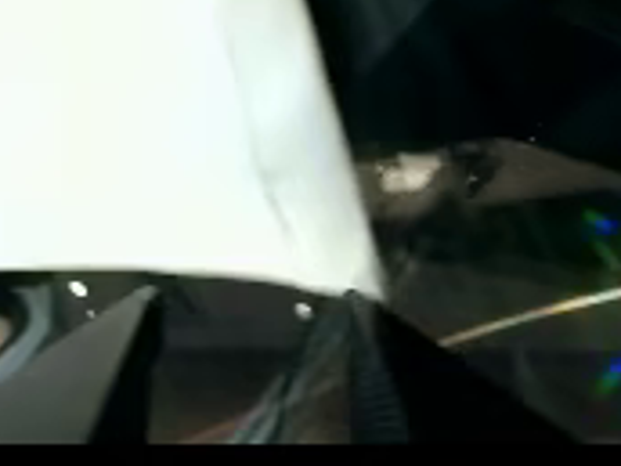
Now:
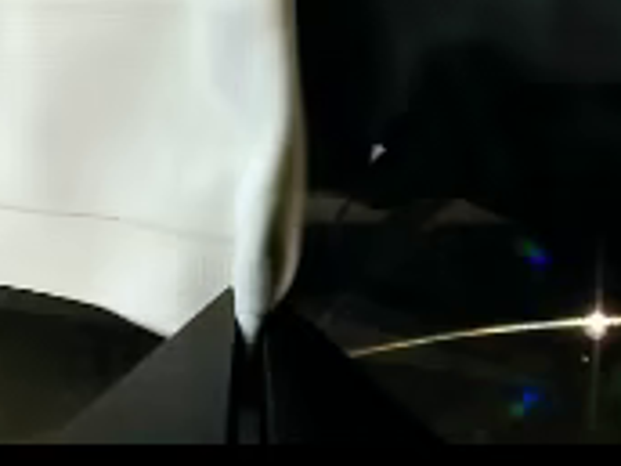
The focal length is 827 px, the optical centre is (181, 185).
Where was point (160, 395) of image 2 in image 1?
on the gripper
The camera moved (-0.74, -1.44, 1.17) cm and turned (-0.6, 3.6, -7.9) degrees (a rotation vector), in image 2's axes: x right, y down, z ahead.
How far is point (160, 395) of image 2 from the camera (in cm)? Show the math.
Same point in image 1: it moves with the camera, so can't triangulate
Estimated depth ≈ 11.6 cm
